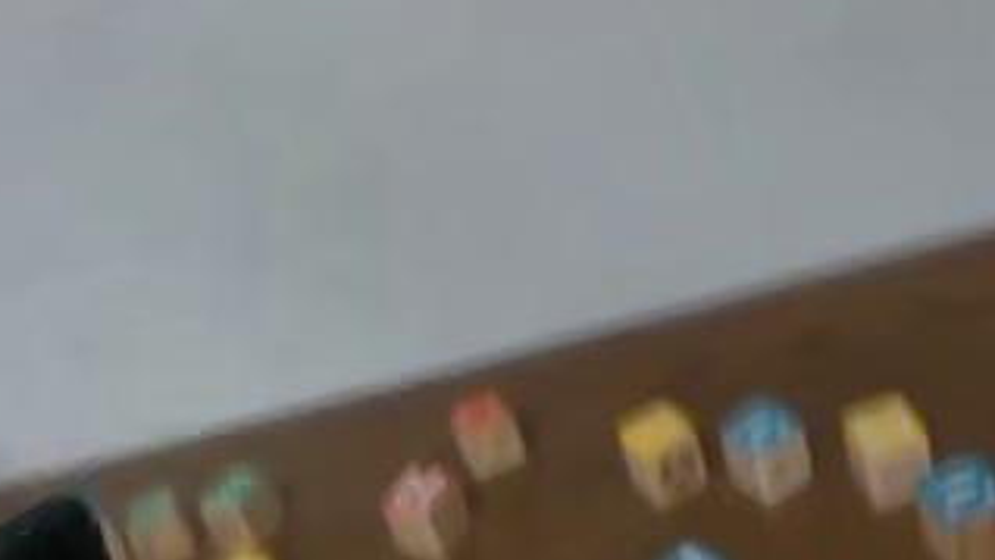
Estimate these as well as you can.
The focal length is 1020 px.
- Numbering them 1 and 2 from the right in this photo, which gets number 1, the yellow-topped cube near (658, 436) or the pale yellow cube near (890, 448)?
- The pale yellow cube.
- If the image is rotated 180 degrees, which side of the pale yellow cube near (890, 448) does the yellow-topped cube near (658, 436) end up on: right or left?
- Right.
